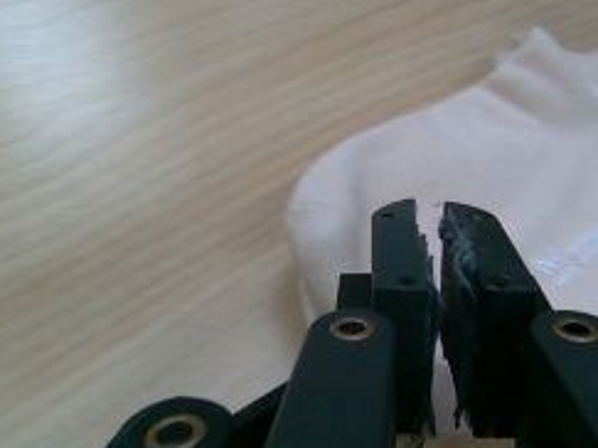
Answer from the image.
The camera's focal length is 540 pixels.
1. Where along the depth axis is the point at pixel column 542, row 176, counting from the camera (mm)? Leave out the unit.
168
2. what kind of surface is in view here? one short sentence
It's a light surface with a wood-grain look.
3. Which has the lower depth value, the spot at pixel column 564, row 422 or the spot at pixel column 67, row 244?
spot at pixel column 564, row 422
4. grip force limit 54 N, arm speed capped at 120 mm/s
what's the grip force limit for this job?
54 N
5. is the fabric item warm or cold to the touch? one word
Unknown
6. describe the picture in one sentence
A black two-jaw gripper with worn inner edges is over a pale piece of fabric lying on a light wood-grain surface.
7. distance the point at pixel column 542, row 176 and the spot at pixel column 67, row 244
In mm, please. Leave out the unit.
142
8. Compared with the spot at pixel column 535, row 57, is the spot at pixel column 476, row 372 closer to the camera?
Yep.
